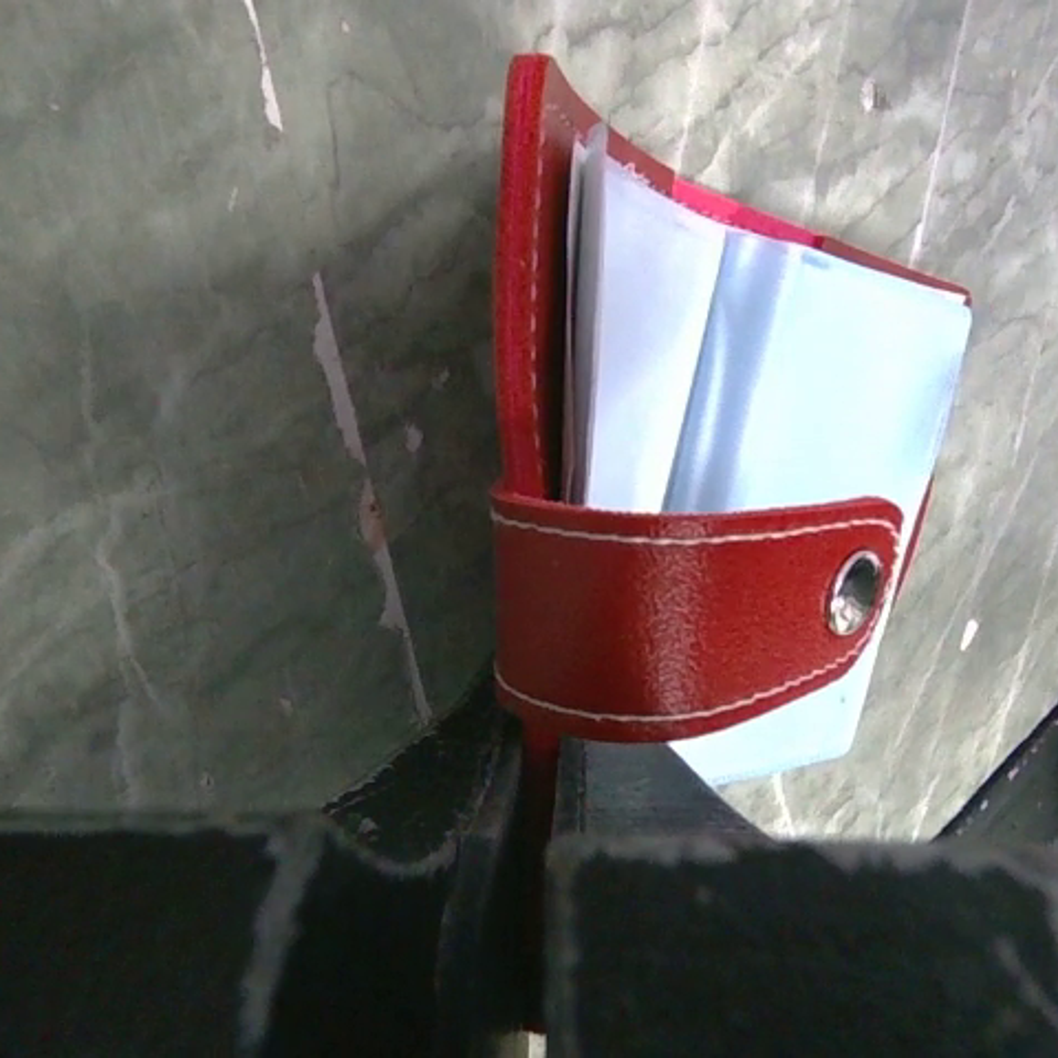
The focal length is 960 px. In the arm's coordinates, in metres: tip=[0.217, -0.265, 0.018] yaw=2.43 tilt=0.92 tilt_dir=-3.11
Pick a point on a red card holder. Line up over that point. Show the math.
Red card holder: pixel (675, 627)
Spot straight below the gripper: (528, 631)
Error right in the picture: about -0.030 m (as if seen from straight overhead; perspective puts the point's pixel right of the landing spot)
Error up in the picture: about 0.028 m
Picture right, in the arm's axes = (cos(yaw), sin(yaw)) = (cos(2.43), sin(2.43)) = (-0.757, 0.653)
Picture up, in the arm's axes = (-sin(yaw), cos(yaw)) = (-0.653, -0.757)
Move = error right * picture right + error up * picture up = -0.030 * (-0.757, 0.653) + 0.028 * (-0.653, -0.757) = (0.004, -0.041) m
Target = tip + move = (0.217, -0.265) + (0.004, -0.041) = (0.221, -0.306) m
Length of the move = sqrt(0.004^2 + (-0.041)^2) = 0.041 m
Already lined up (within 0.02 m)? 0.041 >= 0.02, so no
